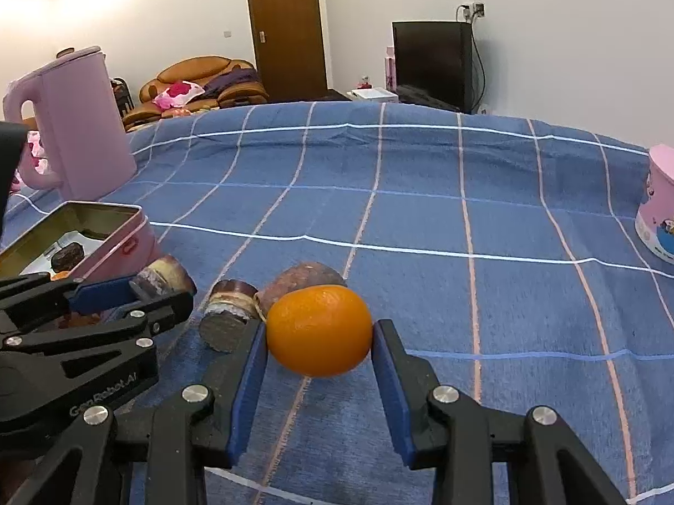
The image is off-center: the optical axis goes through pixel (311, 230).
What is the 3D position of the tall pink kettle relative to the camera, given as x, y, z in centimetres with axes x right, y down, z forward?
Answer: (-33.2, -19.8, 33.8)
